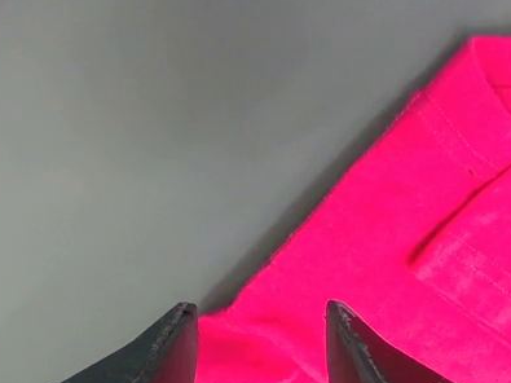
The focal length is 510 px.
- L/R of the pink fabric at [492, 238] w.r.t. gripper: Right.
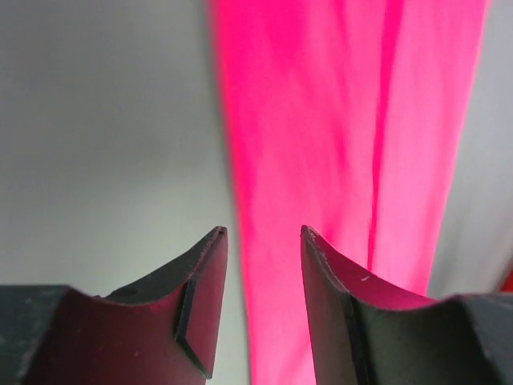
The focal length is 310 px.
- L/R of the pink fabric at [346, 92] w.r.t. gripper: Right.
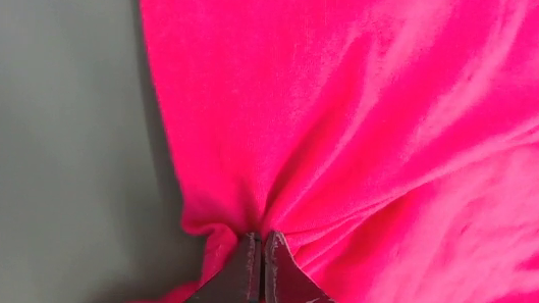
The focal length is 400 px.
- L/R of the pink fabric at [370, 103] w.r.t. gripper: Right.
